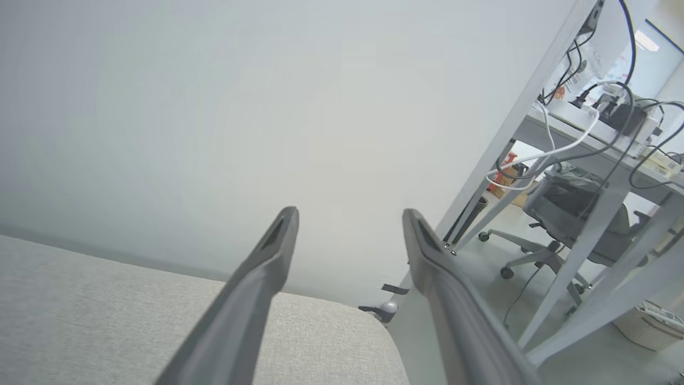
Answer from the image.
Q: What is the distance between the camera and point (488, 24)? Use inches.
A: 12.4 inches
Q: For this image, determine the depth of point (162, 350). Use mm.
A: 273 millimetres
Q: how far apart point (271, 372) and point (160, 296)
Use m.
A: 0.171 metres
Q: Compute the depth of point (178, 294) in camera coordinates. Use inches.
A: 13.3 inches
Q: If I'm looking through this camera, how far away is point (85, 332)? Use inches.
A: 10.1 inches
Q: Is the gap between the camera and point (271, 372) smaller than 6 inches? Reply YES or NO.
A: NO
